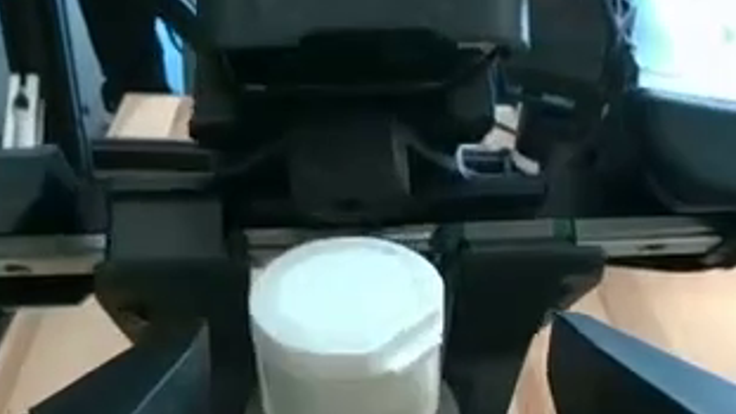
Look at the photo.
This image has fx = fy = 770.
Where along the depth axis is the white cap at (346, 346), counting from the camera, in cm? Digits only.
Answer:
9.8
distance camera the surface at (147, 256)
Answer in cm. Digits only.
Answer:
14.3
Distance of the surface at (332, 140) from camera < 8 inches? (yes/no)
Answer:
yes
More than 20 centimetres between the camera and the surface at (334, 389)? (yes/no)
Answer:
no
